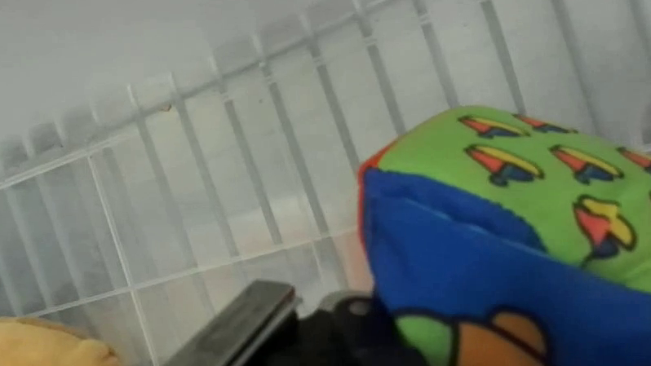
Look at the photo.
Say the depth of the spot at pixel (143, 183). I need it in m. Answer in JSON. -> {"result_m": 0.253}
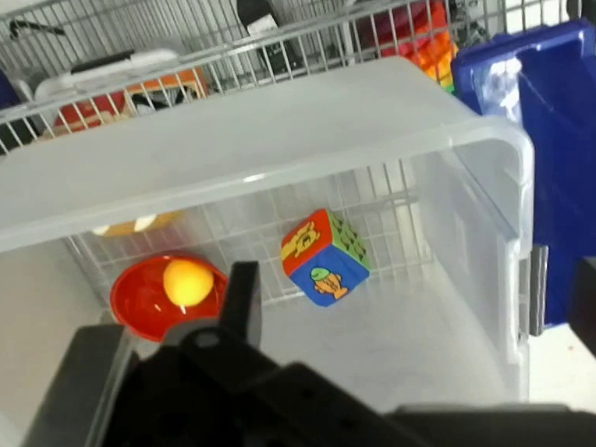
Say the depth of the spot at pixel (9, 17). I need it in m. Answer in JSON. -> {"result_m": 1.361}
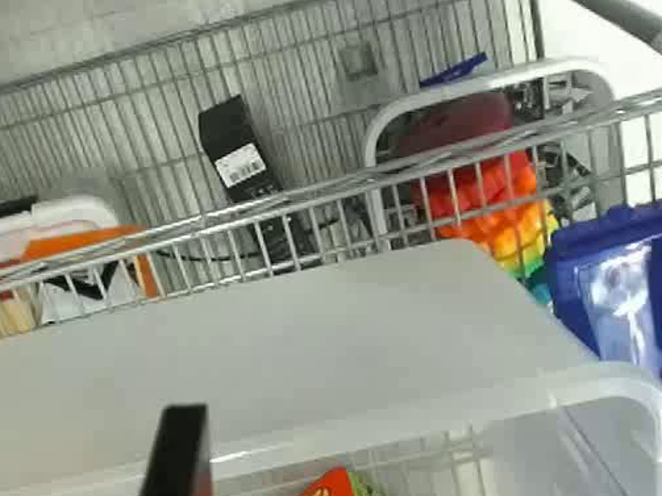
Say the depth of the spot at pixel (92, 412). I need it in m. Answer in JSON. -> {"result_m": 0.586}
